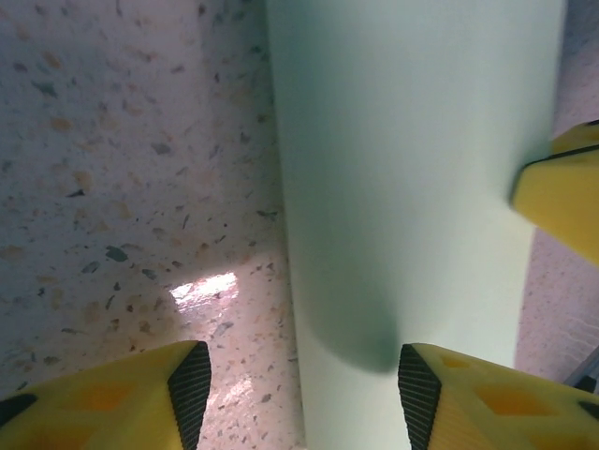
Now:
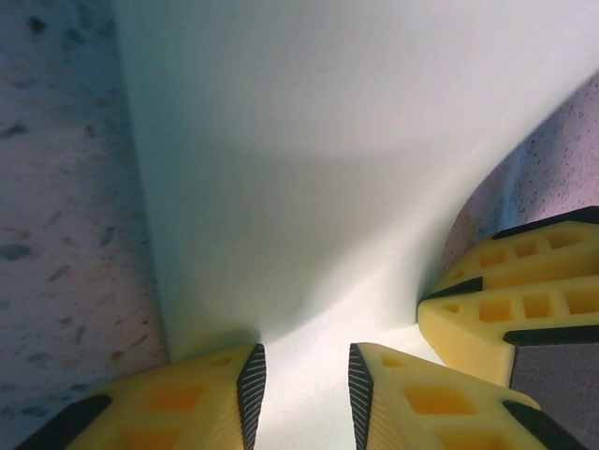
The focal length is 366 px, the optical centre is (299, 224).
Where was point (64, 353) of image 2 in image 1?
[173, 233]
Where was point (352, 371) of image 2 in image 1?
on the gripper
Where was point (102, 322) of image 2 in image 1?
[199, 217]
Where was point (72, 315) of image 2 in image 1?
[183, 205]
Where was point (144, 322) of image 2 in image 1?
[225, 224]
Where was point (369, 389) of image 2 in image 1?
on the gripper
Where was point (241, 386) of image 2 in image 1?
on the gripper
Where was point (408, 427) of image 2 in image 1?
on the gripper
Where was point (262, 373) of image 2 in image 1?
on the gripper
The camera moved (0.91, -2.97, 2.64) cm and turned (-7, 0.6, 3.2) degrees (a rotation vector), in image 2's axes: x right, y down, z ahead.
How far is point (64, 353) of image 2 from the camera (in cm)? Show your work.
Match in image 1: (173, 233)
Lens distortion: small
Without the rotation = (173, 233) rotated by (7, -0.6, -3.2) degrees = (168, 195)
Parallax in y = 195 - 353 = -158 px
Pixels from centre = 195 - 224 = -29 px
Depth = (focal length * move down - pixels from centre * move ahead) / parallax = (366 * (-2.97) - (-29) * 2.64) / (-158) = (-1087.02 - (-76.56)) / (-158) = -1010.46 / (-158) = 6.4 cm
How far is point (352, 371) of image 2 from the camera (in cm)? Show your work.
Match in image 1: it moves with the camera, so can't triangulate
Estimated depth ~ 9.1 cm
